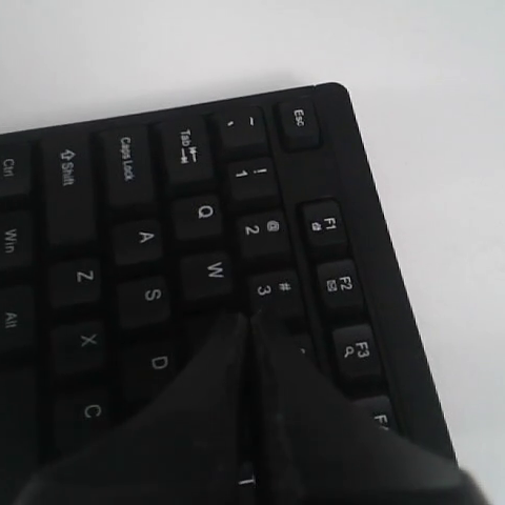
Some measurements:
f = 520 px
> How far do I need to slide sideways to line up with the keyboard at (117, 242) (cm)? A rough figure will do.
4 centimetres to the left.
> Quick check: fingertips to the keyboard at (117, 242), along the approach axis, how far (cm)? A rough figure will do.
Approx. 5 centimetres.
